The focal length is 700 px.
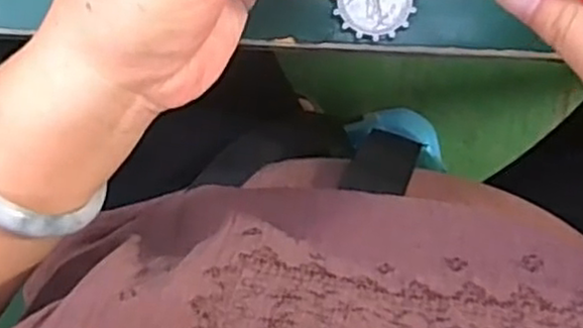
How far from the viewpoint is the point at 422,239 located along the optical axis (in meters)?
0.281

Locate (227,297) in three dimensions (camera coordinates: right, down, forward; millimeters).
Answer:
(-21, 44, 234)

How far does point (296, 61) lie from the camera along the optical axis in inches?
41.60

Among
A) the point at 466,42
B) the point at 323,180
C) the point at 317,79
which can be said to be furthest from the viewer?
the point at 317,79

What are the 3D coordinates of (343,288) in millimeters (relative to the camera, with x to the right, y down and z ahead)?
(18, 42, 246)

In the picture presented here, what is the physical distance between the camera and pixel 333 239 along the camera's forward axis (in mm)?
291

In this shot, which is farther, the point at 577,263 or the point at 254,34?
the point at 254,34

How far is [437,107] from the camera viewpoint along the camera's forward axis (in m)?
1.004

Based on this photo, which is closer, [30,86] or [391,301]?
[30,86]

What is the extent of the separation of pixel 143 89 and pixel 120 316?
0.072m

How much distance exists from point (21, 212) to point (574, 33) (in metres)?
0.190

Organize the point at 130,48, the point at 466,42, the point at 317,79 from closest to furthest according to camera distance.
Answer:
the point at 130,48, the point at 466,42, the point at 317,79

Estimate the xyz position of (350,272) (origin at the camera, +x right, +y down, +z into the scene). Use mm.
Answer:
(21, 40, 263)

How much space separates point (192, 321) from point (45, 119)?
79mm

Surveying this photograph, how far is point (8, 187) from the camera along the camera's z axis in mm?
231

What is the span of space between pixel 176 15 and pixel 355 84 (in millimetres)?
842

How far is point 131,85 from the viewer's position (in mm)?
223

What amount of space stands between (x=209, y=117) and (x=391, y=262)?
0.173m

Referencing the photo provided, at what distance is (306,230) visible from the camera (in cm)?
29.8

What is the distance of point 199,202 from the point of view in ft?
1.103

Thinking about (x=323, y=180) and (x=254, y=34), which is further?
(x=323, y=180)

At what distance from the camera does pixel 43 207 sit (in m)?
0.241

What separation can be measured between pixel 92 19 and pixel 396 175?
0.686ft
